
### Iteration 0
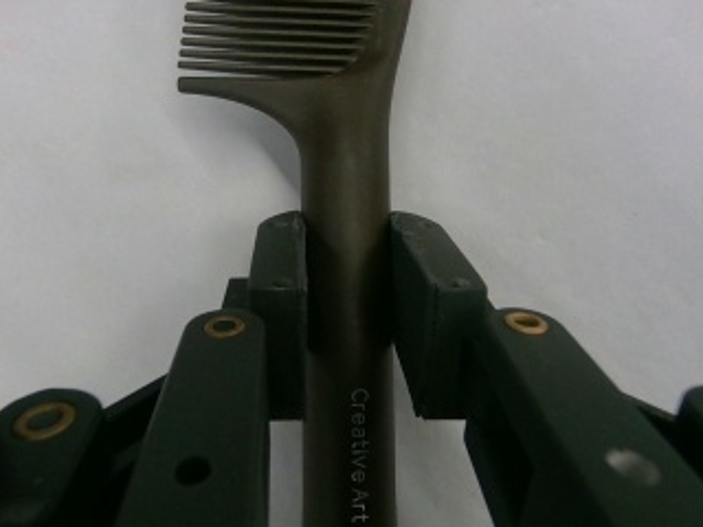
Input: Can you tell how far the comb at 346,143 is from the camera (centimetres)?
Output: 9.6 cm.
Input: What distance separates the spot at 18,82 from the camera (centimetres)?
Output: 11.6 cm.

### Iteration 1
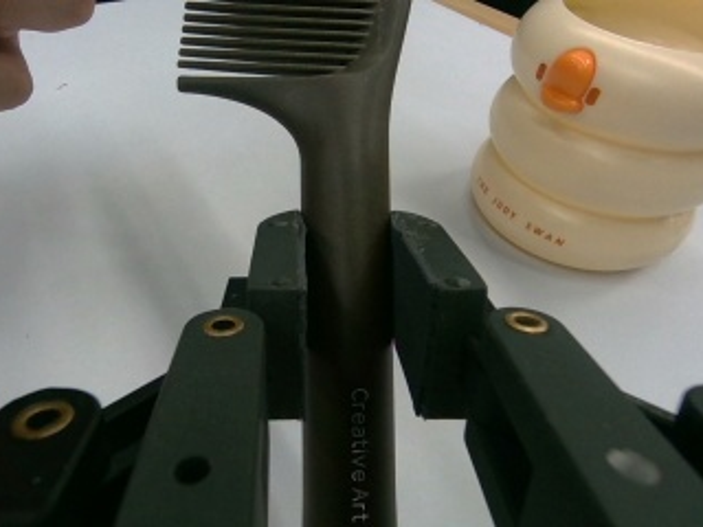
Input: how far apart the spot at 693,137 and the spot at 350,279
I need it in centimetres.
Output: 15.3 cm.
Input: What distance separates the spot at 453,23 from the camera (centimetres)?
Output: 45.9 cm.
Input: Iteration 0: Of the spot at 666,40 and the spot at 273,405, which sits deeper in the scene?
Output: The spot at 666,40.
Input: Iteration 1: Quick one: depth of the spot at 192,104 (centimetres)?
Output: 31.2 cm.

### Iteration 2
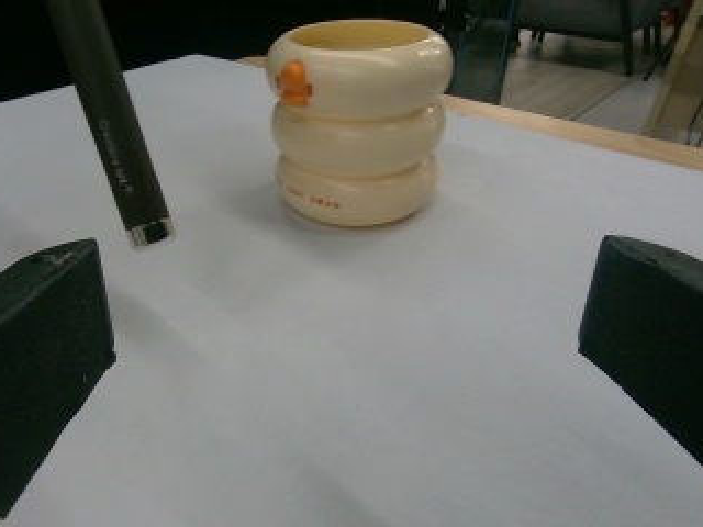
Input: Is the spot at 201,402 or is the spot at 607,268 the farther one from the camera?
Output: The spot at 201,402.
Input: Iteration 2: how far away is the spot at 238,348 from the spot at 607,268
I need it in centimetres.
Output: 15.7 cm.
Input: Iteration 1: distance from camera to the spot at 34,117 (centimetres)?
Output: 28.5 cm.
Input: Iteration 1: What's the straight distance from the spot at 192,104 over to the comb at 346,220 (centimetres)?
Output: 25.8 cm.
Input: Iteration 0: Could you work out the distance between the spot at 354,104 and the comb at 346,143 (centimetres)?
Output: 0.8 cm.
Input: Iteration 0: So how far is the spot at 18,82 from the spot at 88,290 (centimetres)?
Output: 5.9 cm.
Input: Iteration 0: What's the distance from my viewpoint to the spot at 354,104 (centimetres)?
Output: 9.6 cm.
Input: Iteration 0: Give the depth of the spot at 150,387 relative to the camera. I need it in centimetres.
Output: 6.9 cm.
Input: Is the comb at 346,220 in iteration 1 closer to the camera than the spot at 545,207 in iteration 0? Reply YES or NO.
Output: YES.
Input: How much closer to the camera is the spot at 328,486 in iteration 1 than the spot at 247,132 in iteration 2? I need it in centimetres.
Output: 31.1 cm.
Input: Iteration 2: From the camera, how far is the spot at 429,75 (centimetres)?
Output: 24.4 cm.
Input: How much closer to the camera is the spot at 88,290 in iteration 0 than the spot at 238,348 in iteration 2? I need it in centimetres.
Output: 9.8 cm.
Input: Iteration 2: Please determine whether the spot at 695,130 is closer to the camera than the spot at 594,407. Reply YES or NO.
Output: NO.
